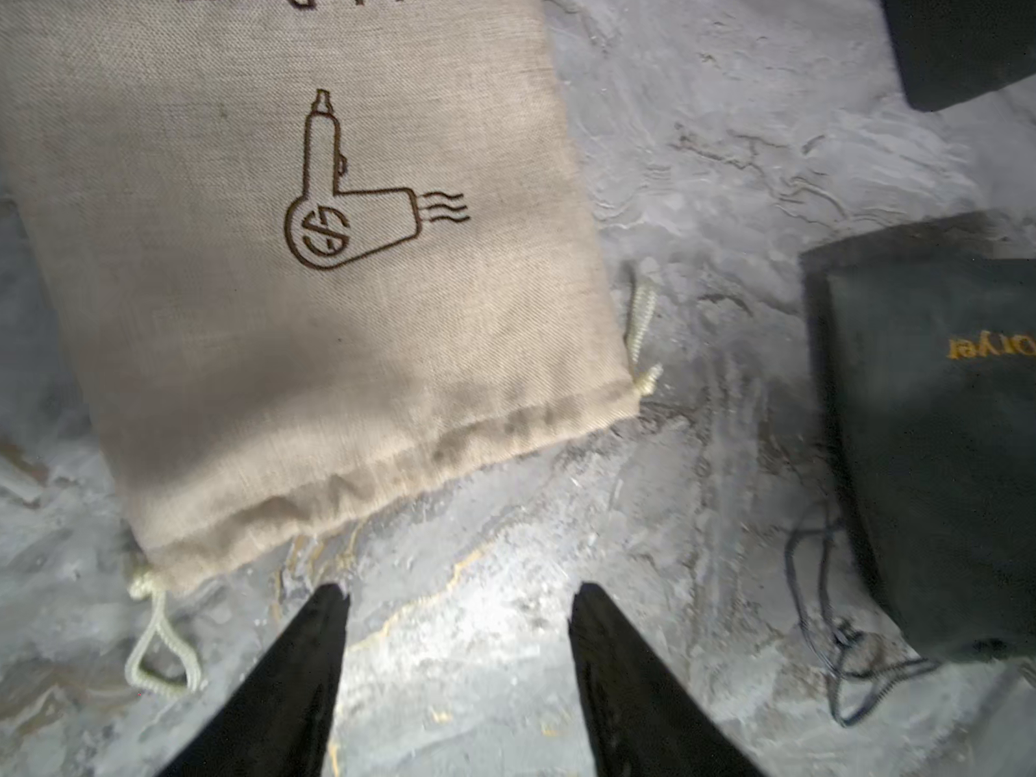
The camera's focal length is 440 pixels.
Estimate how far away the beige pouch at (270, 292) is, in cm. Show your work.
True size ≈ 20.2 cm
Opposite edges: (67, 346), (588, 210)
Apparent size = √((588 - 67)² + (346 - 210)²) = 538 px
Distance from the camera = focal length · true size / apparent size = 440 · 20.2 / 538 = 16.5 cm
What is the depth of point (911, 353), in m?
0.25
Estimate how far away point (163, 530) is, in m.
0.14
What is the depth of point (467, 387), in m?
0.18
